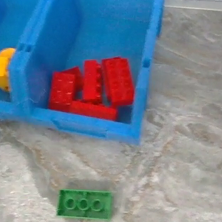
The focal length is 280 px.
true width of the loose green brick located at [84, 203]: 3.2 centimetres
the loose green brick located at [84, 203] camera range: 33.4 centimetres
